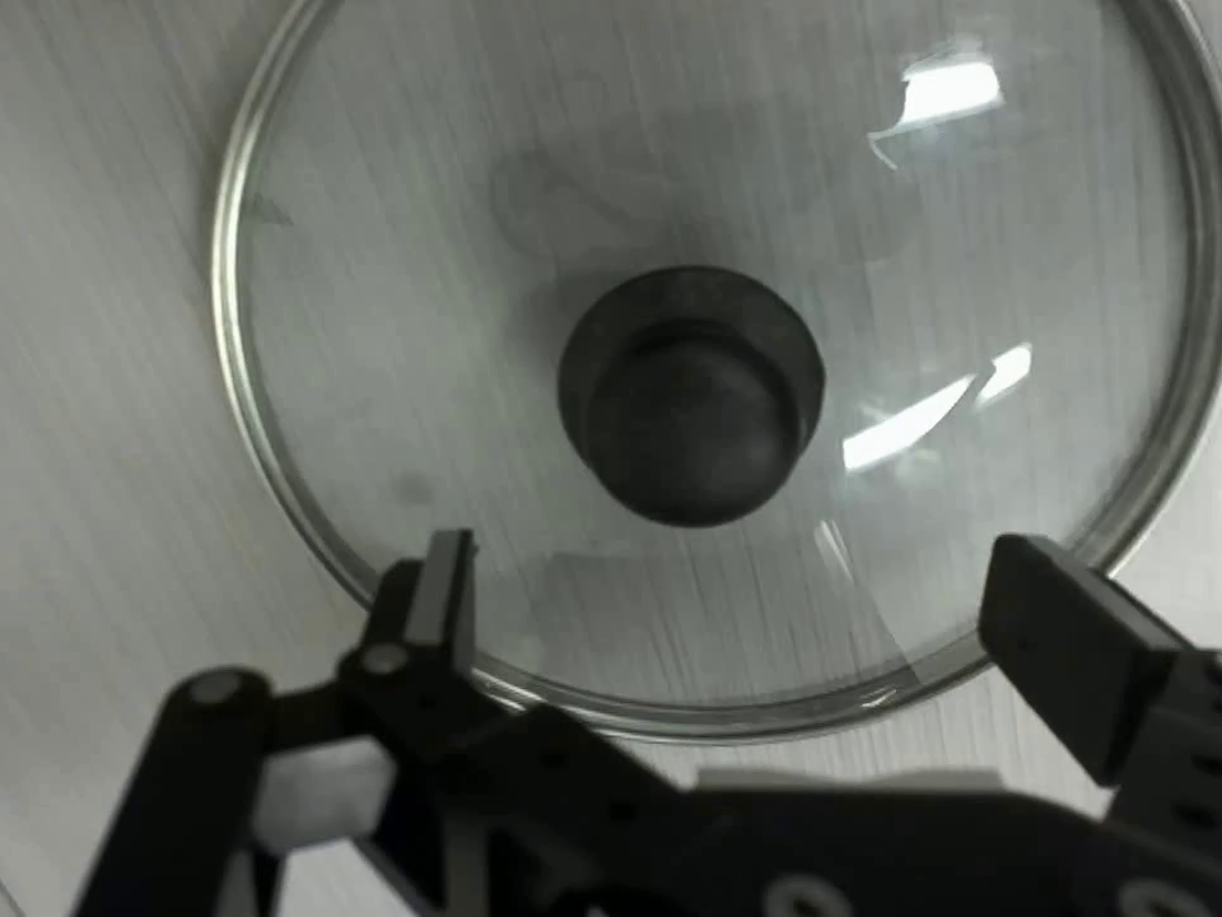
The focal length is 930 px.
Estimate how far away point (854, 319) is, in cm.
23.4
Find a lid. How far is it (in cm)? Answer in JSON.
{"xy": [727, 288], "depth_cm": 20.7}
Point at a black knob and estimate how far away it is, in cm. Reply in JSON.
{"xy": [693, 373], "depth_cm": 19.7}
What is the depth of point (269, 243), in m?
0.246
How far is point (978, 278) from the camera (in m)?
0.226
